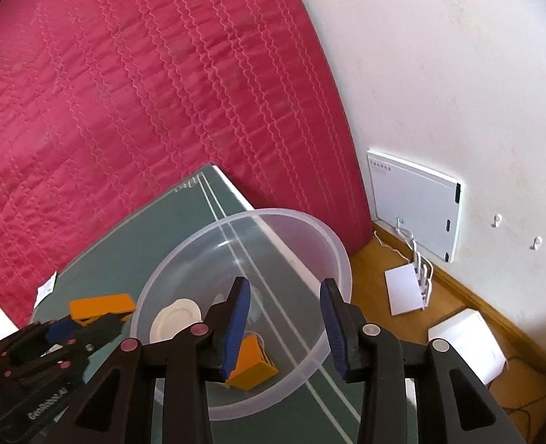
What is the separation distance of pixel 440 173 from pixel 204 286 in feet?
2.209

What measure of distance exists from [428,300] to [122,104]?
1200mm

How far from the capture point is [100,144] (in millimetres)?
525

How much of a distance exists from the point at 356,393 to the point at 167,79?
74.2cm

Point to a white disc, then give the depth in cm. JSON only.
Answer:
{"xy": [176, 318], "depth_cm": 21.2}

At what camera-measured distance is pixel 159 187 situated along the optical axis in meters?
0.648

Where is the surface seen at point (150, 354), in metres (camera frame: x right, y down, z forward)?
(-0.044, 0.047, 0.067)

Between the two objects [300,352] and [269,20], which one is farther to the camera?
[269,20]

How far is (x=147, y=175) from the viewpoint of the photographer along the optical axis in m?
0.622

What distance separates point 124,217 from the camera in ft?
1.970

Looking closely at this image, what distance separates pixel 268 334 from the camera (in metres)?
0.189

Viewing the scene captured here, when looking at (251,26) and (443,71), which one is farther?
(251,26)

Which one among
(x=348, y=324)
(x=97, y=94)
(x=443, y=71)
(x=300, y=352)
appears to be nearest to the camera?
(x=348, y=324)

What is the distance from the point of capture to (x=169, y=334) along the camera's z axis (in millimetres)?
199

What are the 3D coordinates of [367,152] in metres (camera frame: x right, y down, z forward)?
(0.353, -0.263, 0.829)

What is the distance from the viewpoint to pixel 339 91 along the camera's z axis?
75.7 centimetres

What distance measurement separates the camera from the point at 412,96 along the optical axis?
0.507m

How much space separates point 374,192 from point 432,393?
97.0 cm

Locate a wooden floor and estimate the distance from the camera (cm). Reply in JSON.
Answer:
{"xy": [455, 303], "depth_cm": 68.8}
